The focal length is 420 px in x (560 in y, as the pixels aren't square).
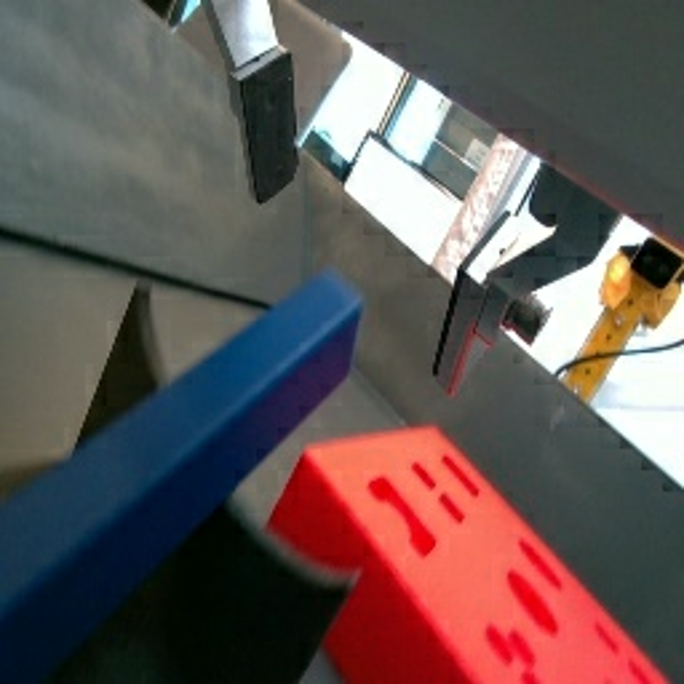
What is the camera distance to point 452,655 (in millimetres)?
173

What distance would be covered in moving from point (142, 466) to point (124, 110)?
1.137 feet

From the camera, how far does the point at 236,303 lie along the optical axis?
0.472 m

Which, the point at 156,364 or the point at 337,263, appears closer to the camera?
the point at 156,364

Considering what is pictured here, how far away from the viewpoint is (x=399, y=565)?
0.194 meters

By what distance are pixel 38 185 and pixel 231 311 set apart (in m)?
0.188

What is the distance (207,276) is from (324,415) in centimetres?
16.4

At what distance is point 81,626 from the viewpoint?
106 millimetres

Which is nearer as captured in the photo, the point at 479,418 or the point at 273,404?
the point at 273,404

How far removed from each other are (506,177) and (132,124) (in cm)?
46.8

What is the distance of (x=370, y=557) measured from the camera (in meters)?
0.194

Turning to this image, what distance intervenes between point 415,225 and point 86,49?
2.321 meters

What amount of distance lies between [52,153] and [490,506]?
15.66 inches

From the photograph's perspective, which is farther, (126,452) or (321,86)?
(321,86)

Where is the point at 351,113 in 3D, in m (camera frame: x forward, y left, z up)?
(3.503, -0.143, 1.445)

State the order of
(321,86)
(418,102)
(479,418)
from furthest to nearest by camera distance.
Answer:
(418,102) > (321,86) > (479,418)

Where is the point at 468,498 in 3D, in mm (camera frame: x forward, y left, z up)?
(323, -105, -91)

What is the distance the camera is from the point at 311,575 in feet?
0.405

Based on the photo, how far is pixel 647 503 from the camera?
1.451ft

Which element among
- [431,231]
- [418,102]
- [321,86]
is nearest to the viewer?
[321,86]

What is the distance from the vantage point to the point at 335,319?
14.9 centimetres

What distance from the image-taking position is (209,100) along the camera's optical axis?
0.476 m

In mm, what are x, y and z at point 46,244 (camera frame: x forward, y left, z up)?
(299, 208, 53)
